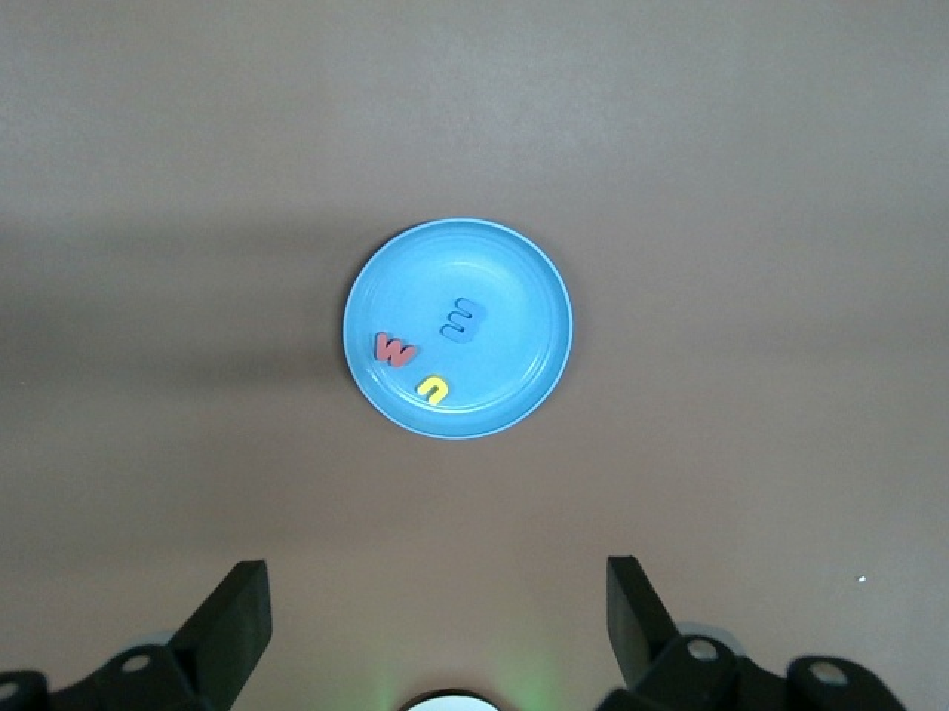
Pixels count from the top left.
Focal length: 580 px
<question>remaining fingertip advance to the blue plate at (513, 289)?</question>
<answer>approx. 349 mm</answer>
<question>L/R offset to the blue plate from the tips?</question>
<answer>right: 46 mm</answer>
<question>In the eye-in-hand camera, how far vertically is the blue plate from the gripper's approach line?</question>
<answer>up: 80 mm</answer>
